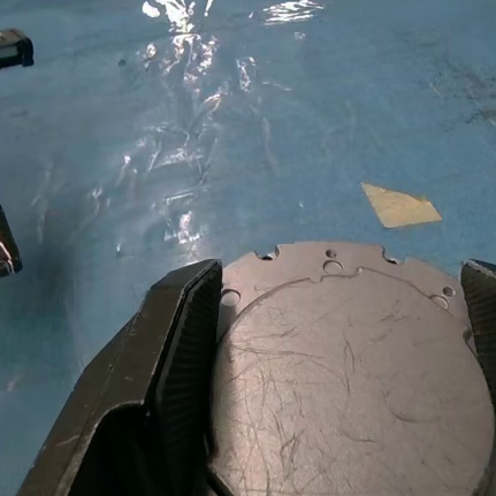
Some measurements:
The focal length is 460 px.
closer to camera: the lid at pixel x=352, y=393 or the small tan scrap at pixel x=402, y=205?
That's the lid.
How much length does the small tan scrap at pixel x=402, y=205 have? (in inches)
That's around 1.2 inches.
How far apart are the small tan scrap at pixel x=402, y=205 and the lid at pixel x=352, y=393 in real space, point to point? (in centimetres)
Estimated: 12.4 centimetres.
